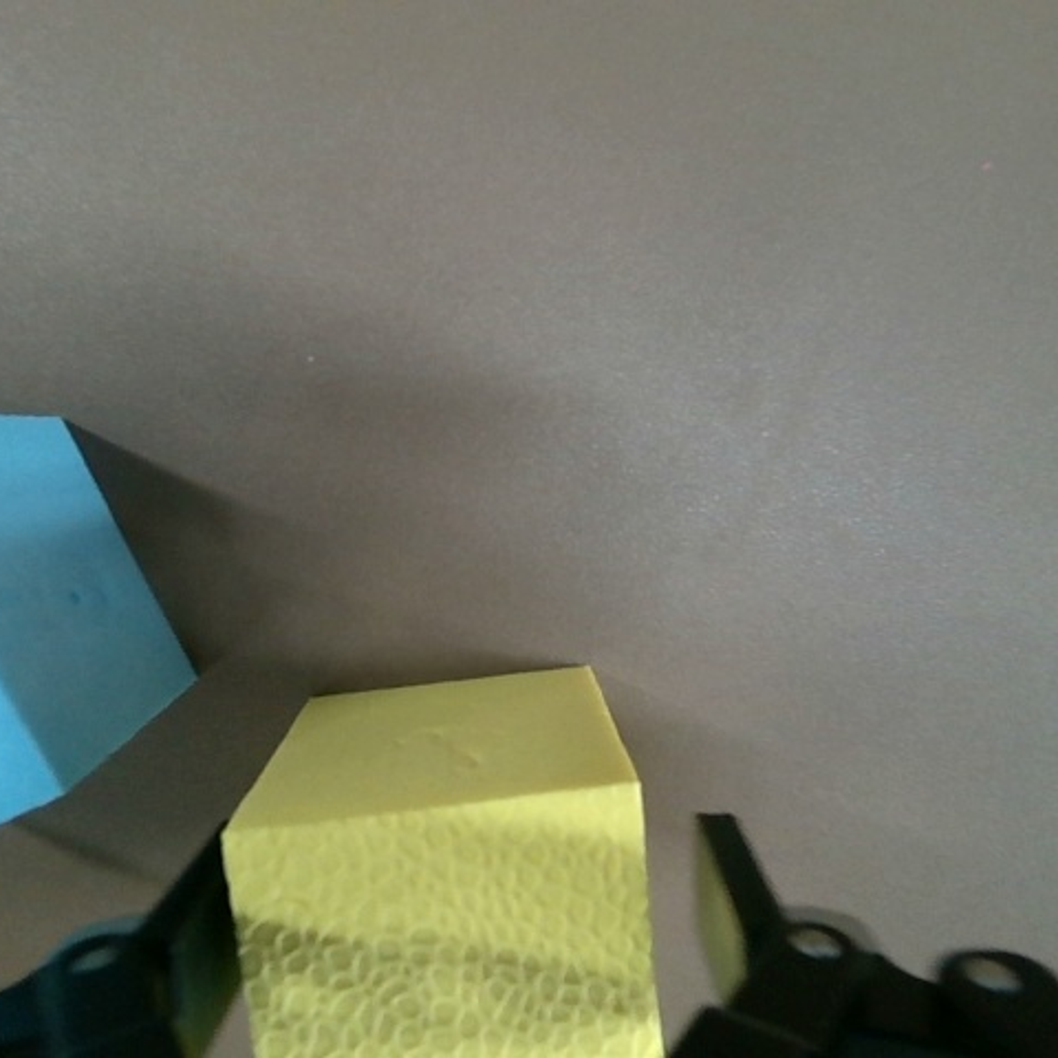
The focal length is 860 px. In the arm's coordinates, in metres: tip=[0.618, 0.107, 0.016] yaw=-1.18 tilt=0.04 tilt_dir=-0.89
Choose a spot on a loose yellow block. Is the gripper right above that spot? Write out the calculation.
Loose yellow block: at (446, 884)
Spot straight below the gripper: (480, 843)
Gap right in the image ~ -0.003 m
Gap up in the image ~ 0.013 m (as if seen from straight overhead; perspective puts the point's pixel below the landing spot)
Image right, in the arm's axes = (cos(yaw), sin(yaw)) = (cos(-1.18), sin(-1.18)) = (0.381, -0.925)
Image up, in the arm's axes = (-sin(yaw), cos(yaw)) = (0.925, 0.381)
Move = gap right * image right + gap up * image up = -0.003 * (0.381, -0.925) + 0.013 * (0.925, 0.381) = (0.011, 0.008) m
Goal = tip + move = (0.618, 0.107) + (0.011, 0.008) = (0.629, 0.115) m
Distance to move = sqrt(0.011**2 + 0.008**2) = 0.014 m
Lined up (within 0.02 m)? 0.014 < 0.02, so yes
